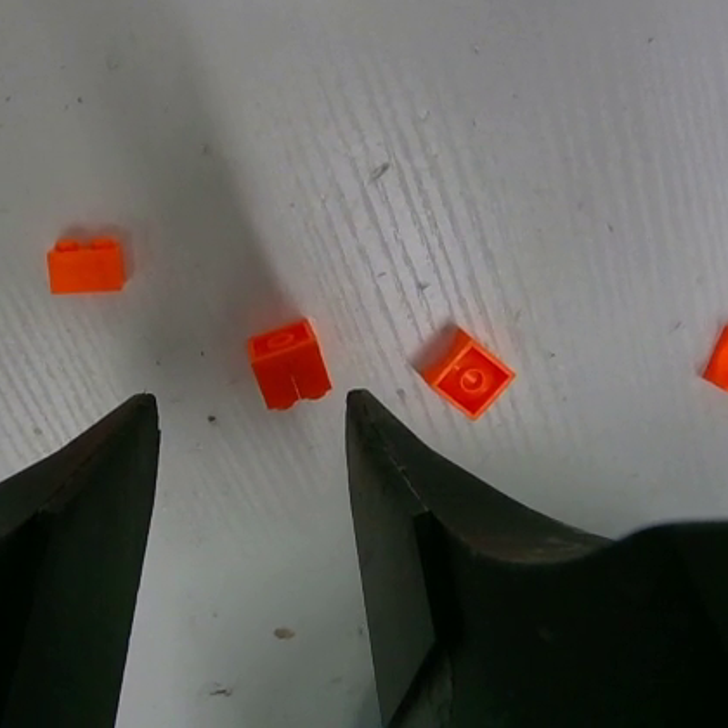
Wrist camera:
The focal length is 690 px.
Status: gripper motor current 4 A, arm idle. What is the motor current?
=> 4 A.
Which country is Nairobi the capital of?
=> Nairobi is the capital of Kenya.
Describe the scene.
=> Several small orange toy bricks lie scattered on a pale, lightly grained surface with some specks and marks. Two dark gripper fingers reach in from the bottom of the view. One brick is cut off by the right edge.
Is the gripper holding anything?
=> No, the gripper is open and isn't holding anything.
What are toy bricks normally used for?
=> They are snapped together to build models and structures.
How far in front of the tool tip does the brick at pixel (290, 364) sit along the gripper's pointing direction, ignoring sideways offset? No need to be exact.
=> 1 centimetre.
